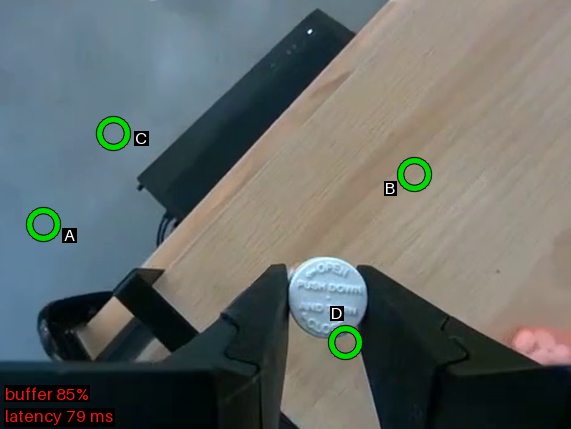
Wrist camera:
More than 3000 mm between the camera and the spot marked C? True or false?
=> False.
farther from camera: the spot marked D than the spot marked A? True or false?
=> False.
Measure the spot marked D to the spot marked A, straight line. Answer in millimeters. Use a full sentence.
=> The estimated distance from the spot marked A to the spot marked D is 1258 mm.
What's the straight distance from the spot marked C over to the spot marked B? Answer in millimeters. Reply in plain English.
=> Straight-line distance, the spot marked C to the spot marked B: 1214 mm.
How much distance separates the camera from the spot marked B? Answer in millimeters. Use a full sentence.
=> The spot marked B lies at roughly 174 mm from the camera.
